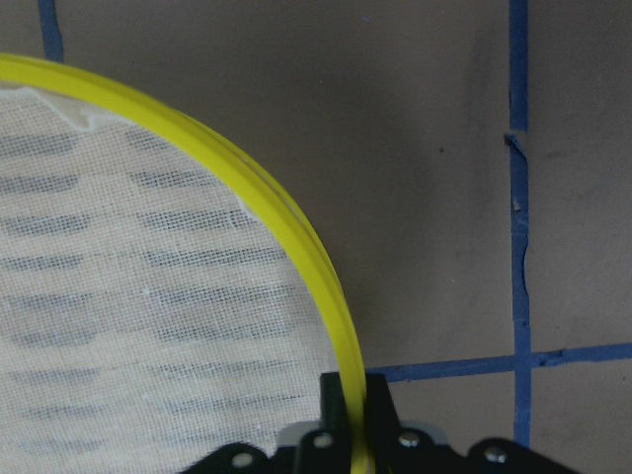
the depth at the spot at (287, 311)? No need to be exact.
About 0.16 m.
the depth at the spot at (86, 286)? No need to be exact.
About 0.16 m.
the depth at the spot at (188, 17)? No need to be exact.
About 0.23 m.
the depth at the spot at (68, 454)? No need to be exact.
About 0.17 m.
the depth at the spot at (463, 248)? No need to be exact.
About 0.26 m.
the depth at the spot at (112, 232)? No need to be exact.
About 0.16 m.
